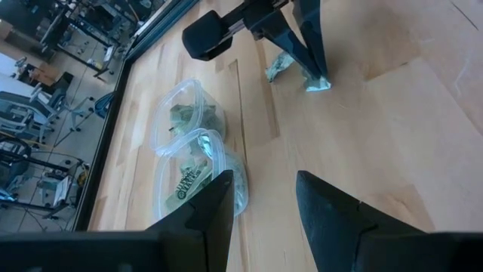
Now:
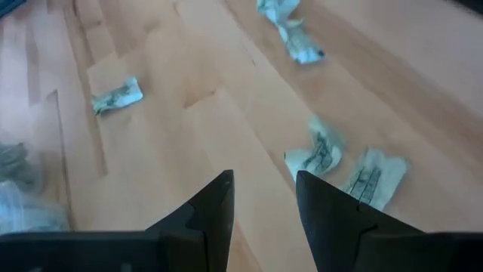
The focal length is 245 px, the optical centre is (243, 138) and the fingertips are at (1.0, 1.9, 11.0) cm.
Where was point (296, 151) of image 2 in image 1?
out of view
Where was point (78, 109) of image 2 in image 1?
[255, 77]
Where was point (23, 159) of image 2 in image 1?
[215, 113]
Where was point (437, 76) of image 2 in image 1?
out of view
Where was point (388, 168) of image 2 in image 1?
out of view
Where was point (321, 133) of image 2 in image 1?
out of view
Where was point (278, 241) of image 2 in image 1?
out of view
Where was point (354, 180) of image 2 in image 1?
out of view
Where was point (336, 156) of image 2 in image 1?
out of view
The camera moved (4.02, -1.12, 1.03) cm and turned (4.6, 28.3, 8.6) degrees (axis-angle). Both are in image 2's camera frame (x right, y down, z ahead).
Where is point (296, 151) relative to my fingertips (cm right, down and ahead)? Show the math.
Match in image 1: out of view, so can't triangulate
Depth by eye ~ 17.5 cm
Right of the camera = (x - centre x) * depth / focal length = (296 - 243) * 17.5 / 245 = 3.8 cm
Down from the camera = (y - centre y) * depth / focal length = (151 - 138) * 17.5 / 245 = 0.9 cm
From the fingertips = (right, down, depth) - fingertips = (3.8, 0.9, 17.5) - (1.0, 1.9, 11.0) = (2.8, -1.0, 6.5) cm
Would closing now pinch that exact spot? no
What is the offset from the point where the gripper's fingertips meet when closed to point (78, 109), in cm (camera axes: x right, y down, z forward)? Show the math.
Match in image 1: (255, 77)
Lens distortion: small
Corrected for the turn = (255, 77) rotated by (-4.6, -28.3, -8.6) degrees = (118, 101)
Shift in x = 118 - 78 = 40 px
Pixels from centre = 118 - 243 = -125 px
Depth = (focal length * move right - pixels from centre * move ahead) / shift = (245 * 4.02 - (-125) * 1.03) / 40 = (984.9 - (-128.75)) / 40 = 1113.65 / 40 = 27.8 cm
Right of the camera ~ -18.9 cm
Down from the camera ~ -3.3 cm
From the fingertips = (right, down, depth) - fingertips = (-18.9, -3.3, 27.8) - (1.0, 1.9, 11.0) = (-19.9, -5.2, 16.8) cm
Would closing now pinch that exact spot? no
